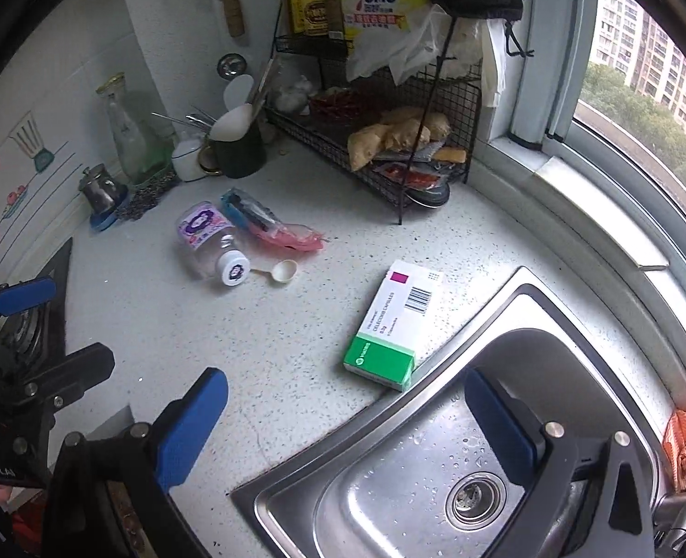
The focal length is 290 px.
### Distance of the spot at pixel (312, 511) from the lens?
roughly 0.189 meters

### Distance of the spot at pixel (437, 495) from the lens?
roughly 0.190 meters

### Distance of the spot at pixel (556, 221) from the lens?
roughly 0.288 meters

### Distance of the spot at pixel (295, 192) from the lens?
roughly 0.412 meters

### Distance of the spot at pixel (234, 366) from the lens?
roughly 0.271 meters

### Distance of the spot at pixel (227, 182) from the lens?
roughly 0.454 meters

### From the camera, how far is the spot at pixel (254, 285)?
roughly 0.325 meters

### I need the actual distance from the spot at pixel (437, 495) to the spot at pixel (295, 192), not the on-screen one.
roughly 0.426 meters

